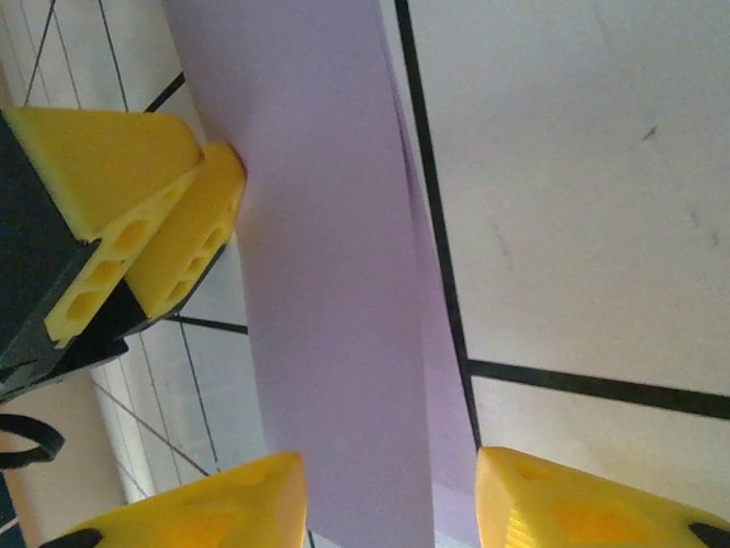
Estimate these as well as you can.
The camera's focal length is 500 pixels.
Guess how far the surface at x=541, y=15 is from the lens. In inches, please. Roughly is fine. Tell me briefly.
From the viewpoint of this photo, the surface at x=541, y=15 is 3 inches away.

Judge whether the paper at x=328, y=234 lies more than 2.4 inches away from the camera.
Yes.

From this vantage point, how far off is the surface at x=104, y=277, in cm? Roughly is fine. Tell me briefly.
The surface at x=104, y=277 appears at a camera distance of 13 centimeters.

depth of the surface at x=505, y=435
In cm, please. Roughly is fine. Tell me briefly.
The surface at x=505, y=435 appears at a camera distance of 11 centimeters.

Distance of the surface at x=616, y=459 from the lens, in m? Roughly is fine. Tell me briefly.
The estimated depth of the surface at x=616, y=459 from the camera is 0.09 meters.

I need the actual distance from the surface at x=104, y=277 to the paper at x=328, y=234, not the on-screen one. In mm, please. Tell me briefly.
Taking depth into account, the surface at x=104, y=277 and the paper at x=328, y=234 are 60 millimeters apart.

